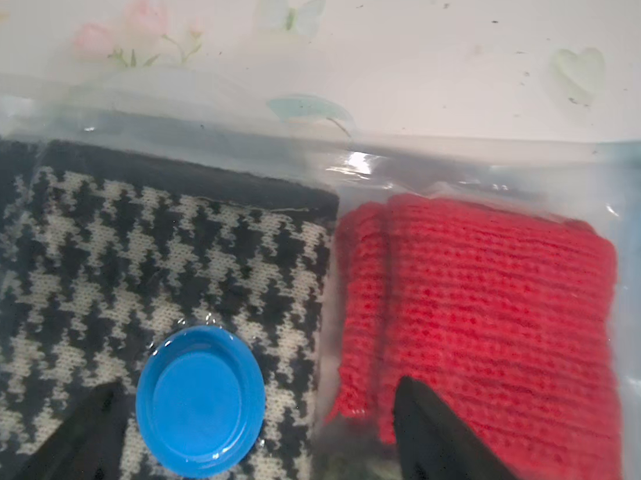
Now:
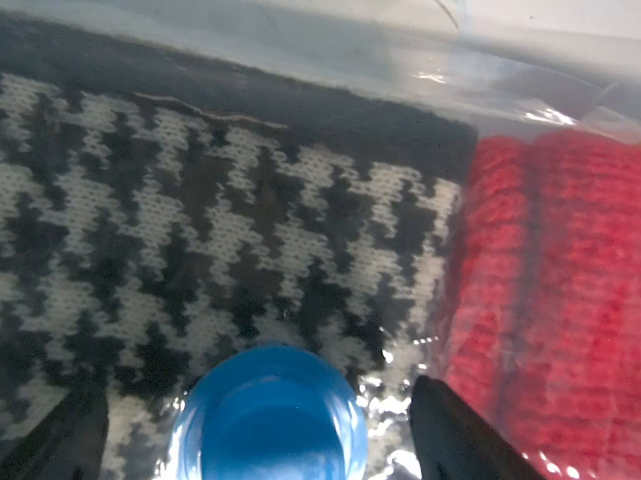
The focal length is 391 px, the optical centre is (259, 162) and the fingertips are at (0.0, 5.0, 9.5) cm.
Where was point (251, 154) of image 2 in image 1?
[193, 209]
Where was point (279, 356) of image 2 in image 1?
[207, 332]
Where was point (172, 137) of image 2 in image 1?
[150, 201]
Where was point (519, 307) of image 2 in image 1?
[385, 315]
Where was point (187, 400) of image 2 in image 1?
[149, 362]
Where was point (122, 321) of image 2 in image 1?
[115, 308]
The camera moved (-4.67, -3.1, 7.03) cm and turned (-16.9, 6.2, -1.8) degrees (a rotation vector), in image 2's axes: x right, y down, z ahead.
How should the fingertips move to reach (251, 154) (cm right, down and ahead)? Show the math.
Match in image 1: (193, 209)
Lens distortion: small
With the camera's turn undone = (193, 209) rotated by (16.9, -6.2, 1.8) degrees = (148, 89)
Shift in x = 148 - 251 = -103 px
Pixels from centre = 148 - 259 = -111 px
Depth = (focal length * move right - pixels from centre * move ahead) / shift = (391 * (-4.67) - (-111) * 7.03) / (-103) = (-1825.97 - (-780.33)) / (-103) = -1045.64 / (-103) = 10.2 cm
Right of the camera = (x - centre x) * depth / focal length = (251 - 259) * 10.2 / 391 = -0.2 cm
Down from the camera = (y - centre y) * depth / focal length = (154 - 162) * 10.2 / 391 = -0.2 cm
Offset = (right, down, depth) - fingertips = (-0.2, -0.2, 10.2) - (0.0, 5.0, 9.5) = (-0.2, -5.2, 0.7) cm
Between the fingers? no
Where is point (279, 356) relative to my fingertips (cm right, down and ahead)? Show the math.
Match in image 1: (207, 332)
Lens distortion: small
With the camera's turn undone = (207, 332) rotated by (16.9, -6.2, 1.8) degrees = (165, 207)
Shift in y = 207 - 356 = -149 px
Pixels from centre = 207 - 162 = 45 px
Depth = (focal length * move down - pixels from centre * move ahead) / shift = (391 * (-3.1) - 45 * 7.03) / (-149) = (-1212.1 - 316.35) / (-149) = -1528.45 / (-149) = 10.3 cm
Right of the camera ≈ 0.6 cm
Down from the camera ≈ 4.8 cm
Offset = (right, down, depth) - fingertips = (0.6, 4.8, 10.3) - (0.0, 5.0, 9.5) = (0.6, -0.2, 0.8) cm
Between the fingers? maybe
